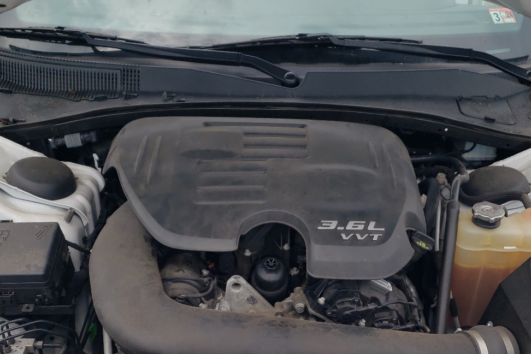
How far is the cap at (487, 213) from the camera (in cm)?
126.3
